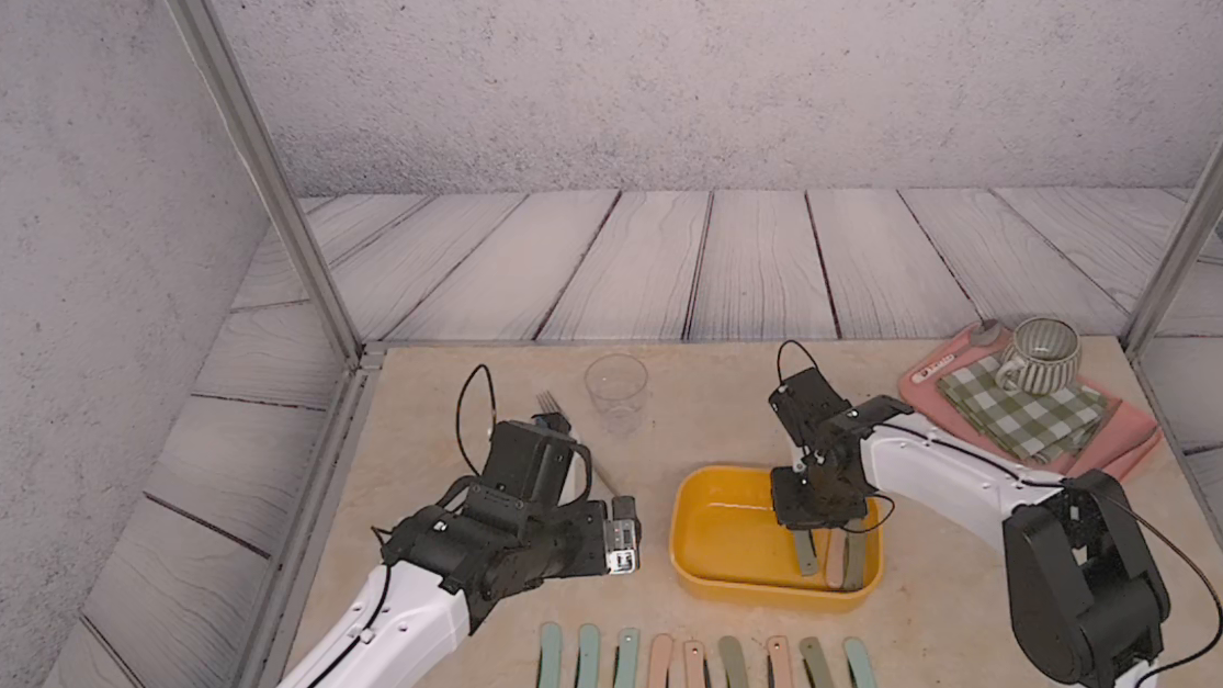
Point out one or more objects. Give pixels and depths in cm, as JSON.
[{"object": "teal folding knife", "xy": [863, 686], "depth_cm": 89.2}, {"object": "grey green folding knife", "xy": [822, 683], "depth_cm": 90.3}, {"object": "clear drinking glass", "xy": [618, 401], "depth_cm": 114.7}, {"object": "green checkered cloth", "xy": [1040, 428], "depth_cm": 112.0}]
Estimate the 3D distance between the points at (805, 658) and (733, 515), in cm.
20.3
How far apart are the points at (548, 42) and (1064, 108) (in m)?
0.614
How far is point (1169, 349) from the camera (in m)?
1.215
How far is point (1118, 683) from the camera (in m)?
0.577
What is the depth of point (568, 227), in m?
1.117
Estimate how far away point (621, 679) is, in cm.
90.4
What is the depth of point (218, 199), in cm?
95.7
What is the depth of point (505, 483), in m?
0.613
